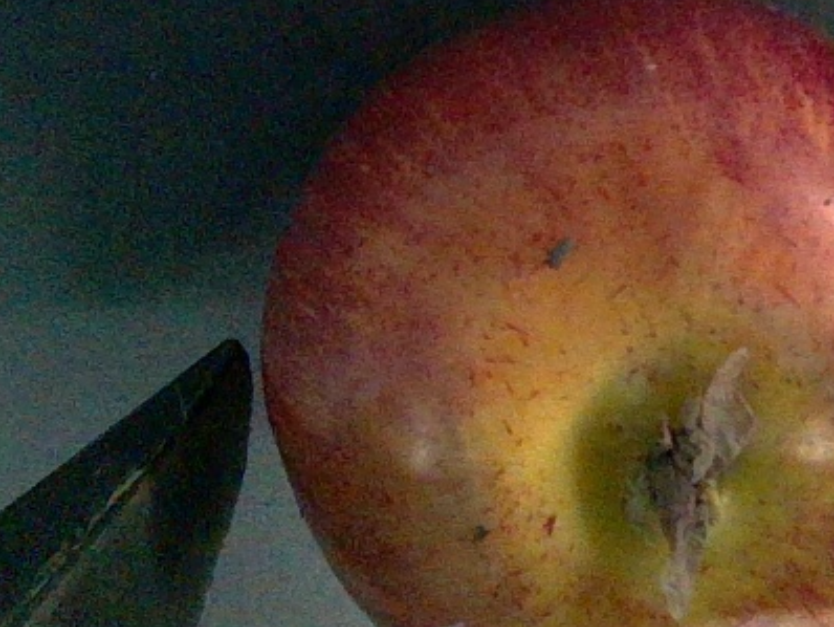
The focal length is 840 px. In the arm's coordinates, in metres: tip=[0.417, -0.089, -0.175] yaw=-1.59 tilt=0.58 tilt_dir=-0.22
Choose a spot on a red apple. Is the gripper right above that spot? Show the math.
Red apple: at (629, 309)
Spot straight below the gripper: (590, 377)
Error right in the picture ≈ -0.005 m (measured in the arm's xy plane; from this camera angle, the point appears right of the landing spot)
Error up in the picture ≈ 0.012 m
Picture right, in the arm's axes = (cos(yaw), sin(yaw)) = (cos(-1.59), sin(-1.59)) = (-0.019, -1.000)
Picture up, in the arm's axes = (-sin(yaw), cos(yaw)) = (1.000, -0.019)
Move = error right × picture right + error up × picture up = -0.005 × (-0.019, -1.000) + 0.012 × (1.000, -0.019) = (0.012, 0.005) m
Target = tip + move = (0.417, -0.089) + (0.012, 0.005) = (0.429, -0.084) m
Distance to move = √(0.012² + 0.005²) = 0.013 m
Lined up (within 0.02 m)? 0.013 < 0.02, so yes
